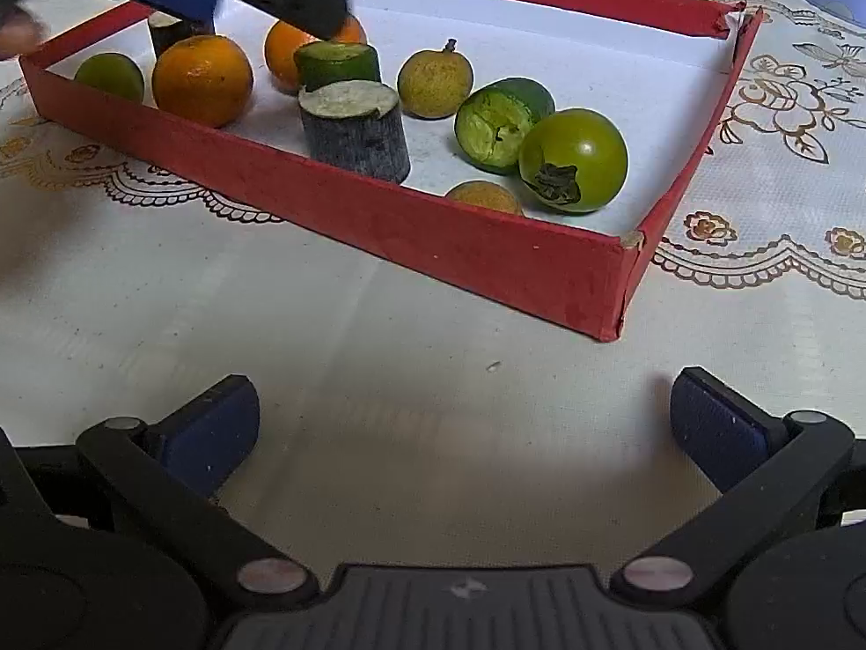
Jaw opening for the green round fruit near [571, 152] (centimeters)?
3.3 cm

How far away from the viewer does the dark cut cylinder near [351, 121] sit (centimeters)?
20.8 cm

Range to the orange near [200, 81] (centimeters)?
24.7 cm

